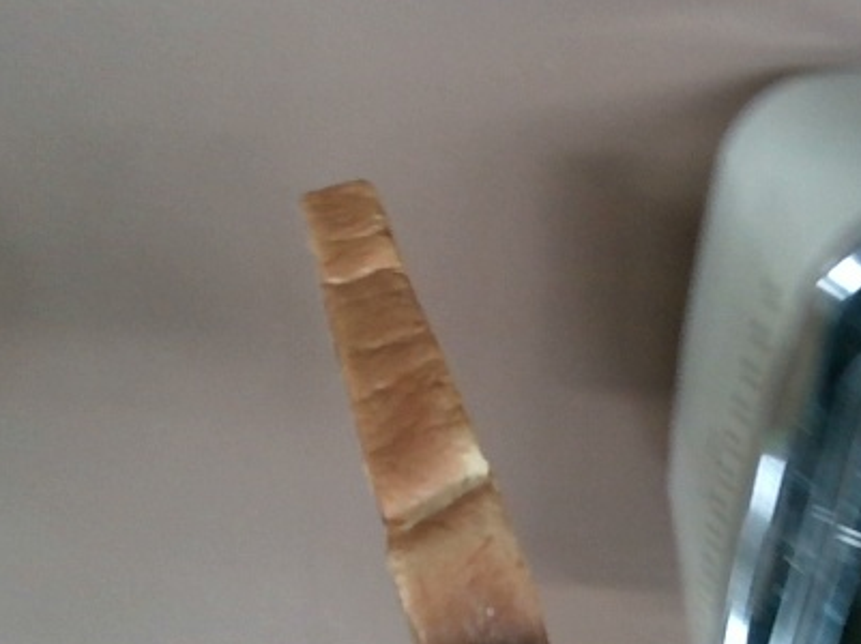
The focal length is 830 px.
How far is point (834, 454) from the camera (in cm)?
23.0
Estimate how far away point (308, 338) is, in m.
0.418
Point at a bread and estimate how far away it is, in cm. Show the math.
Position in the image: (469, 595)
Edge pixels: (387, 543), (503, 510)
Apparent span = √((503 − 387)² + (543 − 510)²) = 121 px
Actual span ≈ 1.8 cm
Distance from the camera = focal length × actual span / apparent span = 830 × 1.8 / 121 = 12.3 cm
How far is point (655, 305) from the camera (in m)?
0.403
